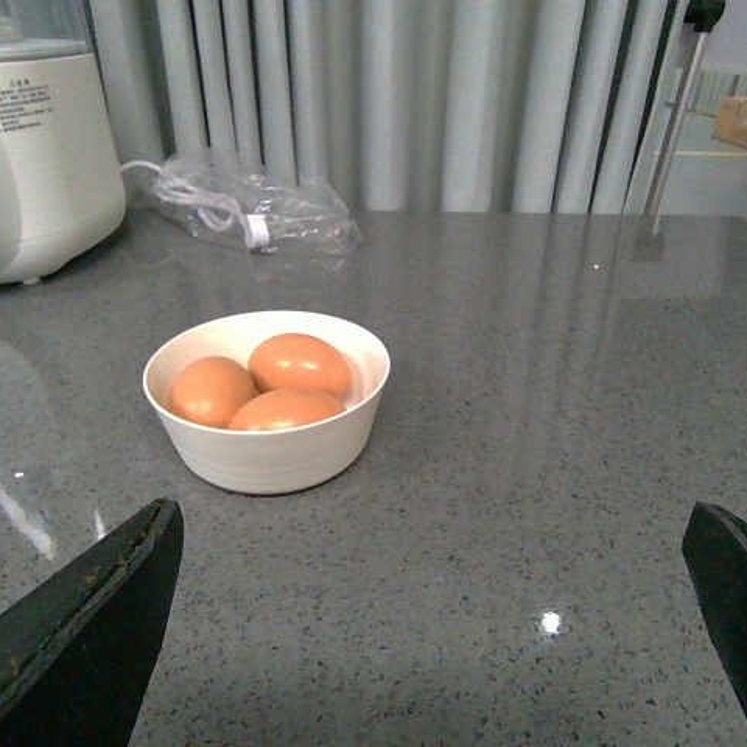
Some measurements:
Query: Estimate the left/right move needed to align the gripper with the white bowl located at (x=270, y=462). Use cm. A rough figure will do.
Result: 5 centimeters left
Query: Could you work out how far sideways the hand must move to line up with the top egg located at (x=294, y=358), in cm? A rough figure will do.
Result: 5 centimeters left
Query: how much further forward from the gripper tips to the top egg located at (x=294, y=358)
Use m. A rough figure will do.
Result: 0.21 meters
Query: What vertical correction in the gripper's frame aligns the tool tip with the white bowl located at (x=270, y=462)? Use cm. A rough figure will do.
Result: 10 centimeters down
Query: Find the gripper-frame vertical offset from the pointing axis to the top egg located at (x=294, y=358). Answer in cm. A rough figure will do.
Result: 8 centimeters down
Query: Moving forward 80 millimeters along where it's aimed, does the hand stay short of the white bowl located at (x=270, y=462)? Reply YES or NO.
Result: YES
